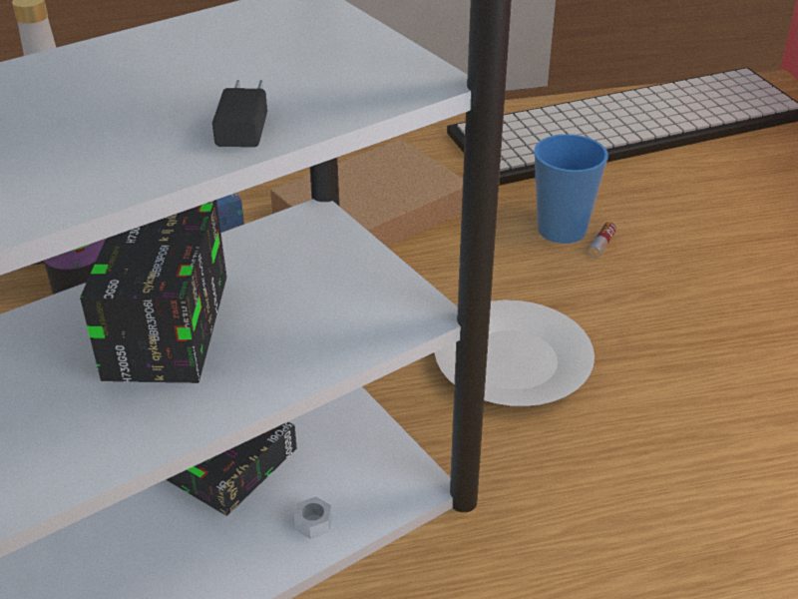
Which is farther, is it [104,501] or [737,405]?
[737,405]

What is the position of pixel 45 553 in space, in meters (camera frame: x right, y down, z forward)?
(-0.259, 0.186, 0.755)

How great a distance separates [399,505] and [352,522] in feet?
0.13

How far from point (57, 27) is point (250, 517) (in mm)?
3282

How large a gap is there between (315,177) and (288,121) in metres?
0.24

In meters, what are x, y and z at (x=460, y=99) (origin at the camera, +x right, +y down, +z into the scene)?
(0.034, -0.112, 0.578)

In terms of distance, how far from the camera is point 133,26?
3663 millimetres

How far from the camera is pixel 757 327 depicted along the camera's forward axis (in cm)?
97.1

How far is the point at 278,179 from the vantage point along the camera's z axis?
1179mm

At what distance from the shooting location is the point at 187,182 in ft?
1.66

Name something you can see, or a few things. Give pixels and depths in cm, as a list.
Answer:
- nut (314, 525): 75.8 cm
- charger (240, 116): 52.4 cm

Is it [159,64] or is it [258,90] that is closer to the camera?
[258,90]

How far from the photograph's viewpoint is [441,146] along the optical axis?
4.054 feet

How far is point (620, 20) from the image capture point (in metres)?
3.69

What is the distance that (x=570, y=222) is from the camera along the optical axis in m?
1.06

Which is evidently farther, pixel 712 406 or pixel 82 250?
pixel 82 250

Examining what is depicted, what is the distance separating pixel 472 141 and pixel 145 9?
346.7 centimetres

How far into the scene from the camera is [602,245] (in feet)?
3.46
